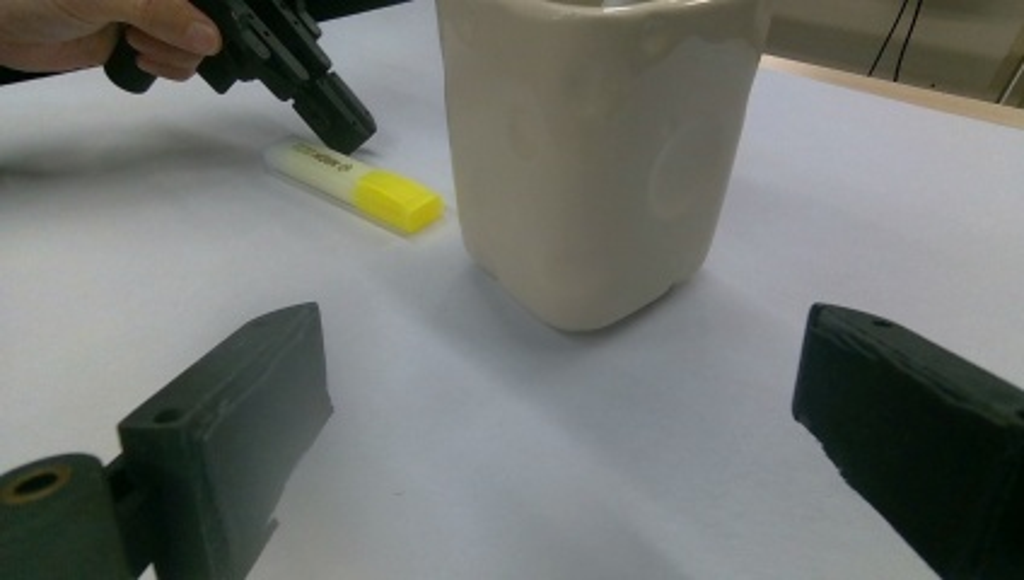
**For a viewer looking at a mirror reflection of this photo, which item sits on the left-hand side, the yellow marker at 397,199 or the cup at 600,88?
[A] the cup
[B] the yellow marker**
A

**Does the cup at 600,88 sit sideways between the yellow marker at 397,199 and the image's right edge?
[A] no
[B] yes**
B

